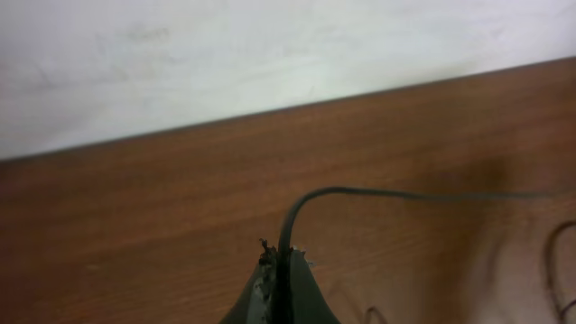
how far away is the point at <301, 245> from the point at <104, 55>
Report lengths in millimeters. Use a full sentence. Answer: The 3D distance between the point at <104, 55> and the point at <301, 245> comes to 303 millimeters.
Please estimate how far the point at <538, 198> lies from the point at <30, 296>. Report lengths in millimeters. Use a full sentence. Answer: The distance separating the point at <538, 198> and the point at <30, 296> is roughly 678 millimeters.
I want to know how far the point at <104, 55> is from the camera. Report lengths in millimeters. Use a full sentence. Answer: The z-distance from the camera to the point at <104, 55> is 282 millimeters.
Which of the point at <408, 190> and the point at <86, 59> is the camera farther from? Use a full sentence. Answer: When the point at <408, 190> and the point at <86, 59> are compared by camera distance, the farther is the point at <408, 190>.
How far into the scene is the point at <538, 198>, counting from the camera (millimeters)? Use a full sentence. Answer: Seen from the camera, the point at <538, 198> lies at a depth of 426 millimeters.
